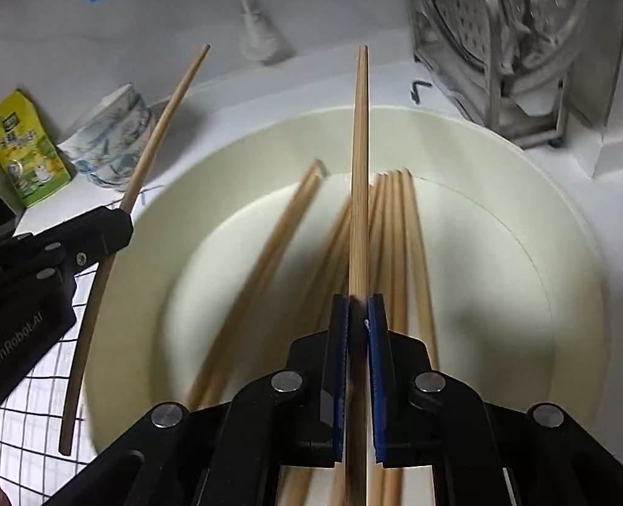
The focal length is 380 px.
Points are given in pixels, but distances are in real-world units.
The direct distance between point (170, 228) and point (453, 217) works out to 8.1 in.
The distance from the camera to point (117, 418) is 7.4 in.
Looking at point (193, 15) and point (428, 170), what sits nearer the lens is point (428, 170).
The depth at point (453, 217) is 9.6 in.
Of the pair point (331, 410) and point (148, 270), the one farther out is point (148, 270).
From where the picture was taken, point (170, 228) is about 10.8 in away.
